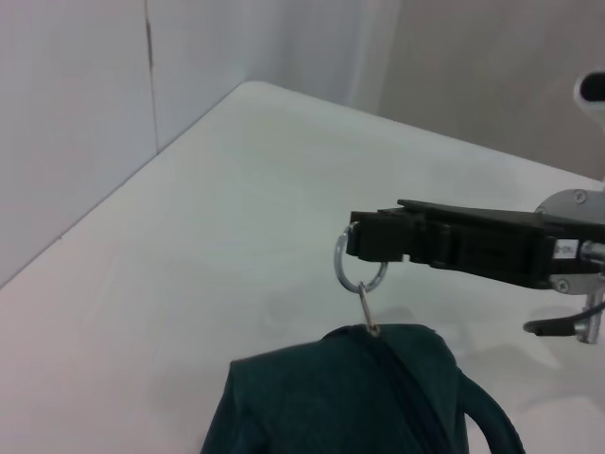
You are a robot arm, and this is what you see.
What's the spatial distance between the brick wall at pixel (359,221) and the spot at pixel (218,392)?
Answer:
No brick wall in view
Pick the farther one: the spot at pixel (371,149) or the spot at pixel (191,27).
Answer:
The spot at pixel (371,149)
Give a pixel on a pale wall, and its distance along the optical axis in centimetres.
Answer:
(77,113), 48.9 centimetres
